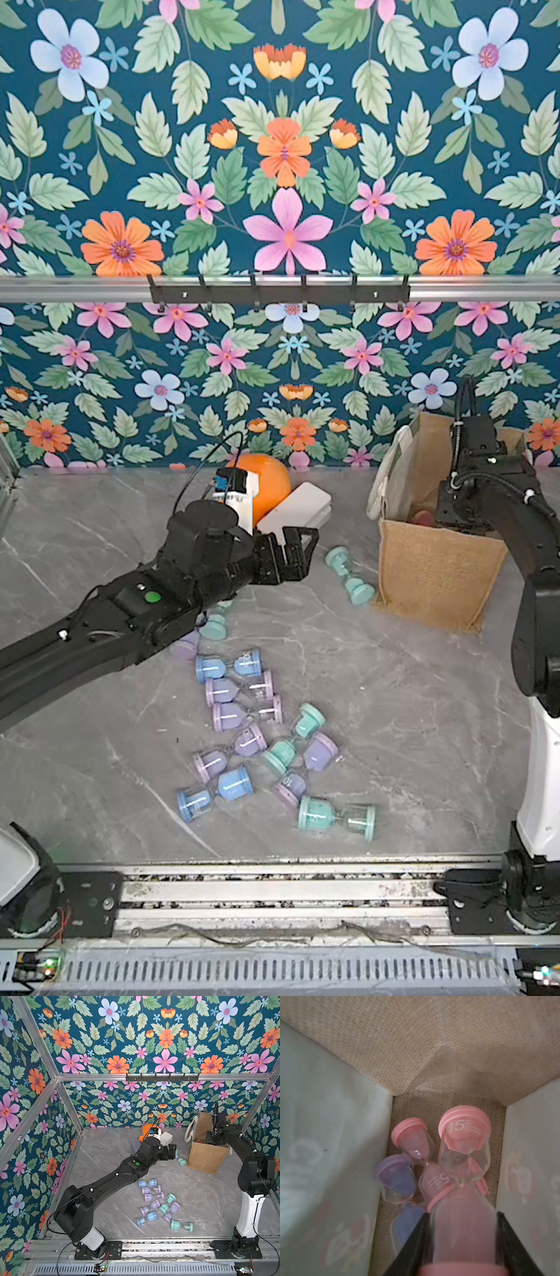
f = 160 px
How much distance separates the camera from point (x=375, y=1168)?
19.3 centimetres
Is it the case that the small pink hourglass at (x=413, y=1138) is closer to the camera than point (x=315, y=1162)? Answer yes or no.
no
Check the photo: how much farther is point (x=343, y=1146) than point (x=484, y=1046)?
5.6 centimetres
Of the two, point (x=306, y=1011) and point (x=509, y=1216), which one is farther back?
point (x=509, y=1216)
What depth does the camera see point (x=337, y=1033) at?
9.9 centimetres
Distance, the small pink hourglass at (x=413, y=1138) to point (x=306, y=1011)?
11.1 centimetres
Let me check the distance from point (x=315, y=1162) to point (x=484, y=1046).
13.3 centimetres
